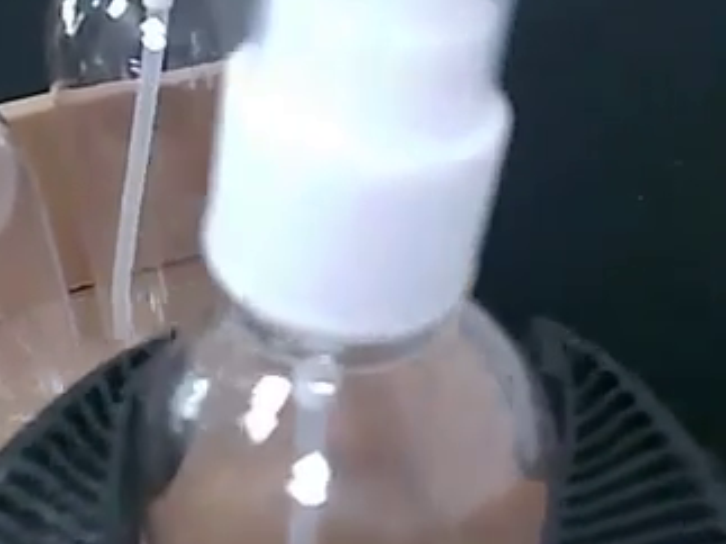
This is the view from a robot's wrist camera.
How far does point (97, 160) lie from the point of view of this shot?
155 mm.
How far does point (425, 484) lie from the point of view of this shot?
102 mm.
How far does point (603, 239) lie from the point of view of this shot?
241 mm.
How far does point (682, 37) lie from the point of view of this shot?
297 mm.
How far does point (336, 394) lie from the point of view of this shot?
99 mm.
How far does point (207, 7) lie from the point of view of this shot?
137 mm.
